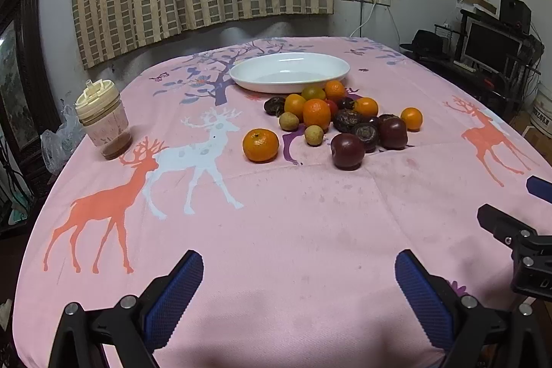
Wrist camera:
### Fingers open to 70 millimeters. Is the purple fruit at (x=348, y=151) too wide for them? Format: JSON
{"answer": false}

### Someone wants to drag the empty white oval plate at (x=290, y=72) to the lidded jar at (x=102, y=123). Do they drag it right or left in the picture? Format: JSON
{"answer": "left"}

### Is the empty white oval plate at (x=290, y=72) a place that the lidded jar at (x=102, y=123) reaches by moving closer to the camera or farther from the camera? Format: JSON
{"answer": "farther"}

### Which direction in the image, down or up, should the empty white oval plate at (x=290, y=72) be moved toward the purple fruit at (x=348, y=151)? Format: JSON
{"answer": "down"}

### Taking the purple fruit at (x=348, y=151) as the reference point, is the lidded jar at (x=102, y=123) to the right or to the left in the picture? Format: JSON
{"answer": "left"}

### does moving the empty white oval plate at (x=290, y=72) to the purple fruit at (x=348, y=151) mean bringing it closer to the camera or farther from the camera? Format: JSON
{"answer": "closer"}

